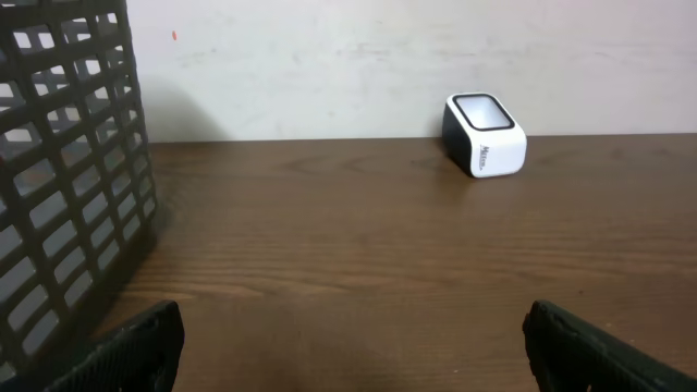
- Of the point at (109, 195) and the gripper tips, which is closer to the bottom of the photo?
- the gripper tips
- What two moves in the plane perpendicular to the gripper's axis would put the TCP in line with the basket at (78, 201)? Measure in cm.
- left by 18.8 centimeters; down by 3.7 centimeters
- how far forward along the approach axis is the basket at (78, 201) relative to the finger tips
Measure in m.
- roughly 0.144 meters
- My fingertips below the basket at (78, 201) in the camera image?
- yes
